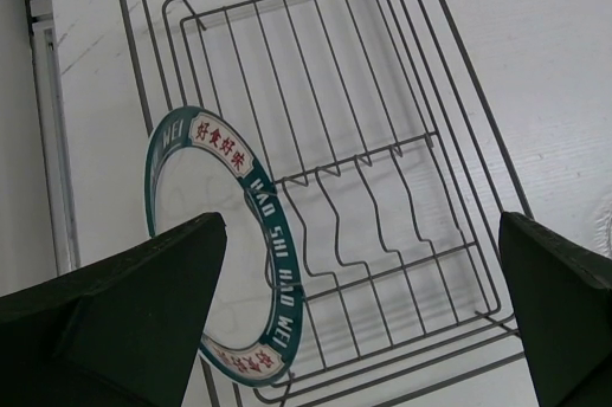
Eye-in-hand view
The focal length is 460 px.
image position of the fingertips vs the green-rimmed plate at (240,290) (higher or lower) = higher
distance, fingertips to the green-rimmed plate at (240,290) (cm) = 25
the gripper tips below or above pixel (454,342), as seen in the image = above
